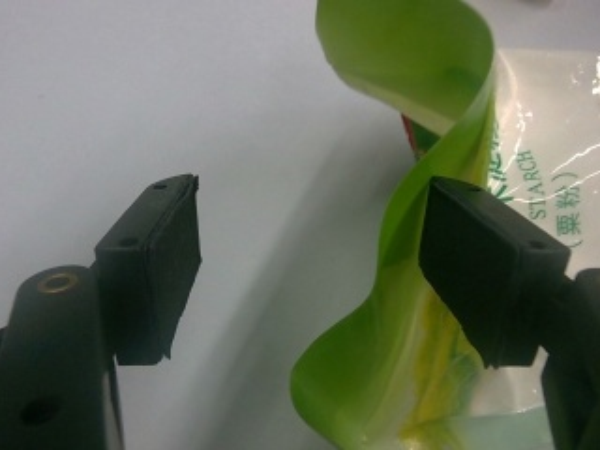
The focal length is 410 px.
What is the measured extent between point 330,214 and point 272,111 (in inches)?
2.20

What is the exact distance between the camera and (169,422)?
4.81 inches

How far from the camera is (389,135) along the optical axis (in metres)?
0.19

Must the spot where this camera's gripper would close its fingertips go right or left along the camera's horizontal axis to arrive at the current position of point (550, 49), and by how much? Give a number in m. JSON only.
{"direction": "right", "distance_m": 0.140}

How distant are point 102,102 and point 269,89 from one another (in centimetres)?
7.3

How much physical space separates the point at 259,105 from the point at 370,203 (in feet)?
0.22

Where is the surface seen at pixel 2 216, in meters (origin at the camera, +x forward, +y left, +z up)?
(0.140, 0.106, 0.003)

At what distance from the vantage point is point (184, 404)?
12.5 centimetres

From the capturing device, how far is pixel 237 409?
127 millimetres

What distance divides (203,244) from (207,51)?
98mm

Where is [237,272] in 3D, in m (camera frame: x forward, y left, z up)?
(0.147, 0.023, -0.017)

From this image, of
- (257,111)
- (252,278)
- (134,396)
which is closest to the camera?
(134,396)

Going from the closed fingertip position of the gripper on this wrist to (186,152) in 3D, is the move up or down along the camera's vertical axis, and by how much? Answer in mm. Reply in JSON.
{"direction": "up", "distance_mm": 36}

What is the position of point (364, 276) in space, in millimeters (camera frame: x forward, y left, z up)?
(156, -24, -20)

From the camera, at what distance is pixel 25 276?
0.13m

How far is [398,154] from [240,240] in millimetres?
83

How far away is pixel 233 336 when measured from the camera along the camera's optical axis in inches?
5.39

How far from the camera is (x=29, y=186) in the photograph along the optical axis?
0.15m

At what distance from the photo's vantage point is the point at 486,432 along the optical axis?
0.13 m

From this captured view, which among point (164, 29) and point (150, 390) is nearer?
point (150, 390)

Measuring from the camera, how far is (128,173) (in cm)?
15.6

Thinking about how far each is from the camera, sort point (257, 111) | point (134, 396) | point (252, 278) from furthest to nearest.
point (257, 111) → point (252, 278) → point (134, 396)

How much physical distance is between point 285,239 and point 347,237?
0.082ft

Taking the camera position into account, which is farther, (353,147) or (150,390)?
(353,147)

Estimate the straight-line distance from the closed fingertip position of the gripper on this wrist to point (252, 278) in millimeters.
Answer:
44

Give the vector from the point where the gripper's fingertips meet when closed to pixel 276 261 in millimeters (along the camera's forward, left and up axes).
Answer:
(39, 15, -7)

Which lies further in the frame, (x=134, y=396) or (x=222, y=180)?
(x=222, y=180)
